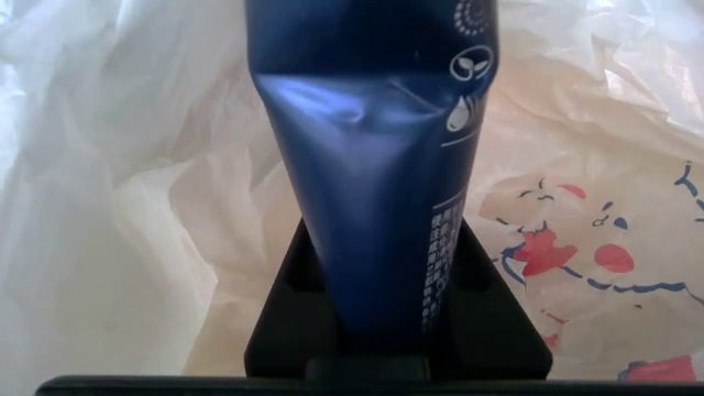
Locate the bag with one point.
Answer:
[131, 198]

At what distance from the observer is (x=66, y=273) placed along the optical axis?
0.214m

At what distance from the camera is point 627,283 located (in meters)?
0.182

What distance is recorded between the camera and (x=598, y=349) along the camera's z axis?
0.168 m

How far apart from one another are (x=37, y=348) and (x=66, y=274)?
0.042 m

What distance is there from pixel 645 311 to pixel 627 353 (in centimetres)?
2.4

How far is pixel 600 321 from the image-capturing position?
0.176 meters

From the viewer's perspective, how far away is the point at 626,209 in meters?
0.186

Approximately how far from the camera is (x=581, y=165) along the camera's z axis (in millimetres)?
194

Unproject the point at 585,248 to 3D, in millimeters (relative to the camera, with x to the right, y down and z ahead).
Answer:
(126, 25, 192)

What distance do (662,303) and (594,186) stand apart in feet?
0.207

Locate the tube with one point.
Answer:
[374,165]

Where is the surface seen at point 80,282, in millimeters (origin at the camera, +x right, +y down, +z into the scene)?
(-160, 49, 214)

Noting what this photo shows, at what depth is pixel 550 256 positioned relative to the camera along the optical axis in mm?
195

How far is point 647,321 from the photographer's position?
17.2cm

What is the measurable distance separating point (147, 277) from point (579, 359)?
23.5cm
